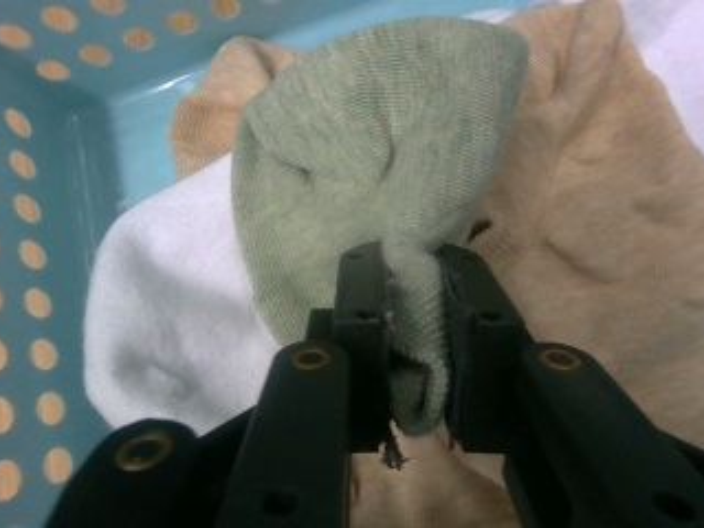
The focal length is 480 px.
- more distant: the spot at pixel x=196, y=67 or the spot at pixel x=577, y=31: the spot at pixel x=196, y=67
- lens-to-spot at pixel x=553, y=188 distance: 120 millimeters
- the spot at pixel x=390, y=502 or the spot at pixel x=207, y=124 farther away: the spot at pixel x=207, y=124
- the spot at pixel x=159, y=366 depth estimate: 113 millimeters
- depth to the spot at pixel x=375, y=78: 93 millimeters
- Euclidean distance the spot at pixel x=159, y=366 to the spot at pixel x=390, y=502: 67 millimeters
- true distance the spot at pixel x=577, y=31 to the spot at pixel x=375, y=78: 64 millimeters
